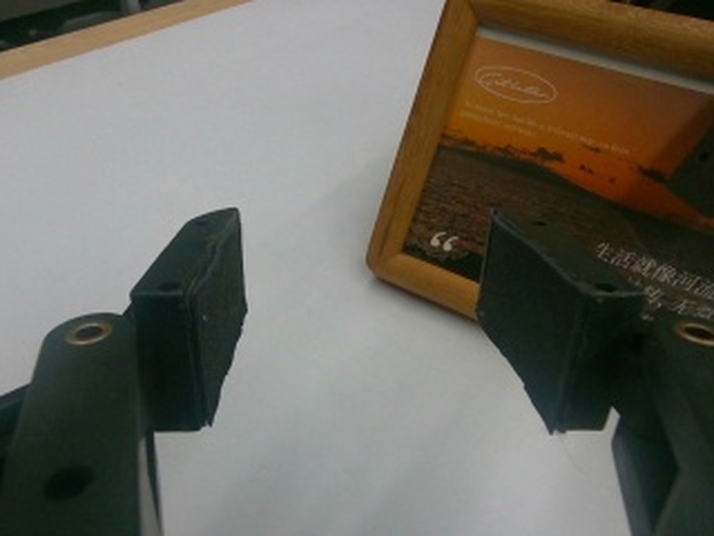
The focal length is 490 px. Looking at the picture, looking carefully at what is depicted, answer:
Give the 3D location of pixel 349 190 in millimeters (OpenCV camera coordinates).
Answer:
(-5, -43, 272)

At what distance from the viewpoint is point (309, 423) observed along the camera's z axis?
6.87 inches

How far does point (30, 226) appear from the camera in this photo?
230mm

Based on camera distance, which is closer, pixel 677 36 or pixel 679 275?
pixel 677 36

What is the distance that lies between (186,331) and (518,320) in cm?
6.2

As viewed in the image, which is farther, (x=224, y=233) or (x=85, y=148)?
(x=85, y=148)

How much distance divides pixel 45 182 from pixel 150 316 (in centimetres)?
23.4

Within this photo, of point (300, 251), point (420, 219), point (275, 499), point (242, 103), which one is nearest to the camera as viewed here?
point (275, 499)

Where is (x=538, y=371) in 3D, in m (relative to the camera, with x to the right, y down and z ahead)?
(0.033, 0.019, 0.090)

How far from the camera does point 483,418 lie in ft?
0.600

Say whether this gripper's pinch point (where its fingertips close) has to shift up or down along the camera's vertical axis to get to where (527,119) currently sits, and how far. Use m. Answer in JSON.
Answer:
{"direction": "up", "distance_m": 0.051}

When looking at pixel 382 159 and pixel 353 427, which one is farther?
pixel 382 159

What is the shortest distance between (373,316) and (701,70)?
14.3cm

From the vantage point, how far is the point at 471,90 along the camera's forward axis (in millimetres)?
187

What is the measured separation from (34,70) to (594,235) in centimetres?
38.6

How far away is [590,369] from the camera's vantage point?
82 millimetres

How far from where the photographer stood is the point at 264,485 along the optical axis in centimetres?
15.8

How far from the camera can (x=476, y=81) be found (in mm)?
186

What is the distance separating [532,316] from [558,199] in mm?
111

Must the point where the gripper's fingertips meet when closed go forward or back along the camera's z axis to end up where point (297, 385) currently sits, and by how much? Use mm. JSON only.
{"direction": "forward", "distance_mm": 77}

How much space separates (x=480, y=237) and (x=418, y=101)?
0.060 metres

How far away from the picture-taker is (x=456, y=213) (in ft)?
0.664

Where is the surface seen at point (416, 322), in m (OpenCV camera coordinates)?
(0.025, 0.024, 0.212)

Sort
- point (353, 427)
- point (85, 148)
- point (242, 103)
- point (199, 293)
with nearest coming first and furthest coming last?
point (199, 293)
point (353, 427)
point (85, 148)
point (242, 103)

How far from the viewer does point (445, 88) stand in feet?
0.618

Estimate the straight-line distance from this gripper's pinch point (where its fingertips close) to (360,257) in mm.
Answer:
129

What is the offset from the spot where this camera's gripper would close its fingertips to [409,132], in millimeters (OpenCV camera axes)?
(22, -50, 88)
